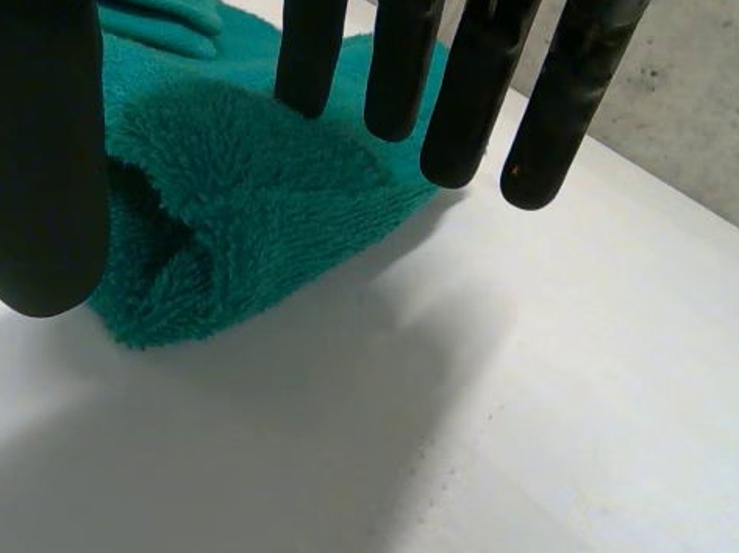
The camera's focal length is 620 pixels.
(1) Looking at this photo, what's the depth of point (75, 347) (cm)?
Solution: Around 12 centimeters.
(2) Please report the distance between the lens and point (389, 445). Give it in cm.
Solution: Around 15 centimeters.
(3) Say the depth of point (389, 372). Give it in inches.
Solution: Around 6 inches.
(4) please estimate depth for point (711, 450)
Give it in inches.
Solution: Around 9 inches.
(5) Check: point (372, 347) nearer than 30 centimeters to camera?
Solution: Yes.
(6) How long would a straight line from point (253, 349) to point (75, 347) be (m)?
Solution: Around 0.04 meters.
